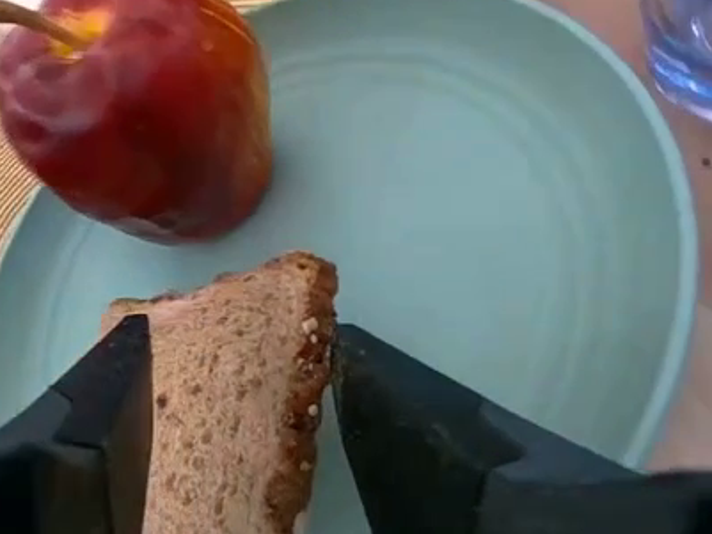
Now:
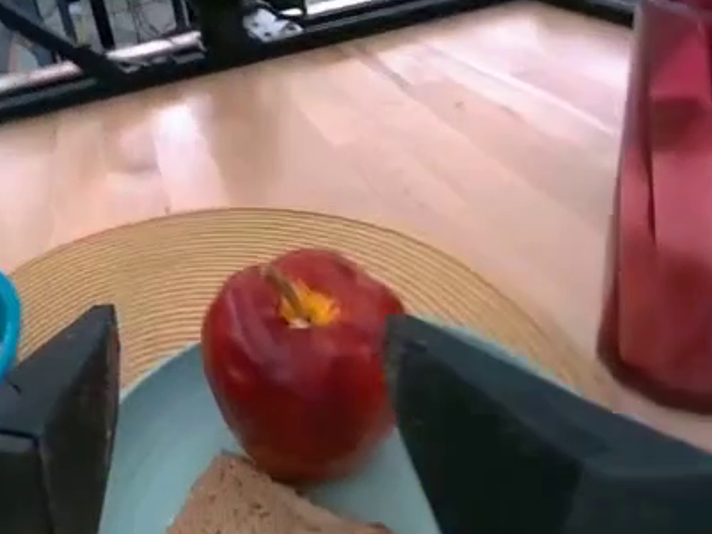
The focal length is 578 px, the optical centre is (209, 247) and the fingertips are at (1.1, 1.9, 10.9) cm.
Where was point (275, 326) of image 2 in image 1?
[51, 73]
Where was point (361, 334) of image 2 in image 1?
[143, 23]
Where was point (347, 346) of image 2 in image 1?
[130, 44]
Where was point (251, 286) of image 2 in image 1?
[10, 45]
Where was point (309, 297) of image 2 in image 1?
[79, 21]
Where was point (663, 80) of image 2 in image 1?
out of view
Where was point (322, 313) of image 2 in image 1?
[100, 29]
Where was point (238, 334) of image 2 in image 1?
[15, 104]
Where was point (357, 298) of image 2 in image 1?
out of view
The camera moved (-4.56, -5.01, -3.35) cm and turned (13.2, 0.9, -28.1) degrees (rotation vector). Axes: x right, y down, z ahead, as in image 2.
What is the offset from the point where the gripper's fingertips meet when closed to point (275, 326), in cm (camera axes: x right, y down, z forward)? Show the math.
Same point in image 1: (51, 73)
Lens distortion: small
With the camera's turn undone = (51, 73) rotated by (-13.2, -0.9, 28.1) degrees = (115, 153)
Parallax in y = 153 - 326 = -173 px
Pixels from centre = 153 - 247 = -94 px
Depth = (focal length * move down - pixels from centre * move ahead) / parallax = (578 * (-5.01) - (-94) * (-3.35)) / (-173) = (-2895.78 - 314.9) / (-173) = -3210.68 / (-173) = 18.6 cm
Right of the camera = (x - centre x) * depth / focal length = (275 - 209) * 18.6 / 578 = 2.1 cm
Down from the camera = (y - centre y) * depth / focal length = (326 - 247) * 18.6 / 578 = 2.5 cm
From the fingertips = (right, down, depth) - fingertips = (2.1, 2.5, 18.6) - (1.1, 1.9, 10.9) = (1.0, 0.6, 7.7) cm
Is that point where the fingertips would close? no
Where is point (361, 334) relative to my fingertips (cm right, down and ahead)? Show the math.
Same point in image 1: (143, 23)
Lens distortion: small
With the camera's turn undone = (143, 23) rotated by (-13.2, -0.9, 28.1) degrees = (214, 155)
Parallax in y = 155 - 334 = -179 px
Pixels from centre = 155 - 247 = -92 px
Depth = (focal length * move down - pixels from centre * move ahead) / parallax = (578 * (-5.01) - (-92) * (-3.35)) / (-179) = (-2895.78 - 308.2) / (-179) = -3203.98 / (-179) = 17.9 cm
Right of the camera = (x - centre x) * depth / focal length = (361 - 209) * 17.9 / 578 = 4.7 cm
Down from the camera = (y - centre y) * depth / focal length = (334 - 247) * 17.9 / 578 = 2.7 cm
From the fingertips = (right, down, depth) - fingertips = (4.7, 2.7, 17.9) - (1.1, 1.9, 10.9) = (3.6, 0.8, 7.0) cm
Is that point where the fingertips would close? no
